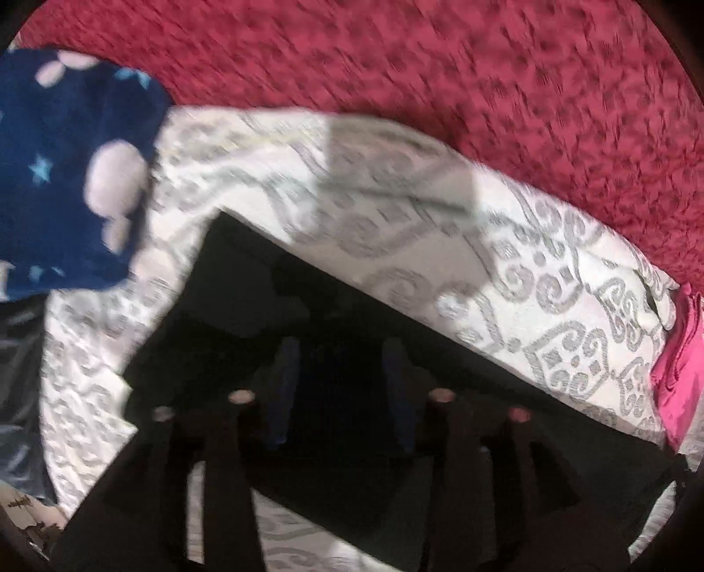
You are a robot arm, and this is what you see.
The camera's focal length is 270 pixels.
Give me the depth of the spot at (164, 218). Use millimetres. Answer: It's 162 mm away.
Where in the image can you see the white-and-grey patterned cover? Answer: (550, 282)
